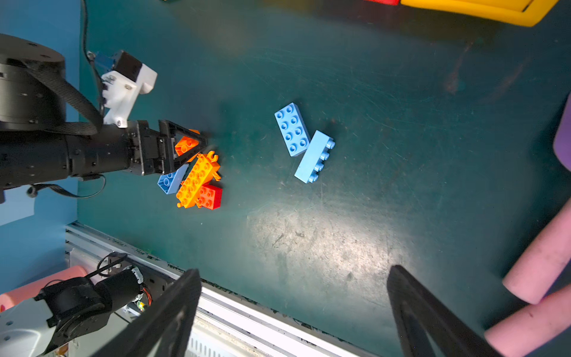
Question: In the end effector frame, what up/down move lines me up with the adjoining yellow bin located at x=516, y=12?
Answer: 12.2 cm up.

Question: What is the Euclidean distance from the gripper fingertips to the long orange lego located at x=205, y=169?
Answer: 28.4 cm.

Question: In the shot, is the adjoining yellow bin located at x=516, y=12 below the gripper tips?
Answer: No.

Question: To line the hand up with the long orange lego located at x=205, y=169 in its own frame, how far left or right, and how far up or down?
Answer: 13.4 cm left, 7.0 cm down.

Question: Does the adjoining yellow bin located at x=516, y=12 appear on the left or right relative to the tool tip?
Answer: Right.

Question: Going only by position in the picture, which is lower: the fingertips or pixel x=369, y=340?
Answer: Pixel x=369, y=340.

